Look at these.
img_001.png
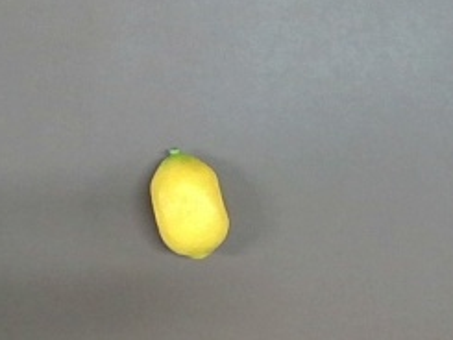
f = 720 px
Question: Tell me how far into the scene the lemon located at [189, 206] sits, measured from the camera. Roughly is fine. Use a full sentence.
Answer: Measured from the camera, the lemon located at [189, 206] is 0.57 m away.

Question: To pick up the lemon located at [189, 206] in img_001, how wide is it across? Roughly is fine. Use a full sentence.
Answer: A gripper closing on the lemon located at [189, 206] in img_001 needs an opening of about 0.06 m.

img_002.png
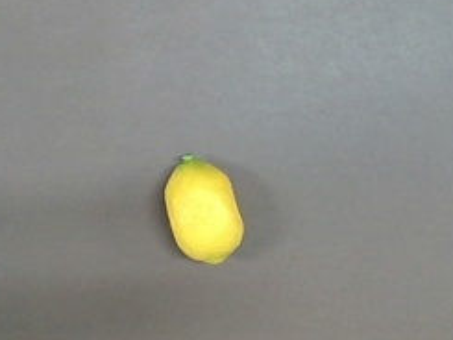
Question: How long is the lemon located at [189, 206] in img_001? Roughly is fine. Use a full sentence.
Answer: Tip to tip, the lemon located at [189, 206] in img_001 measures about 0.09 m.

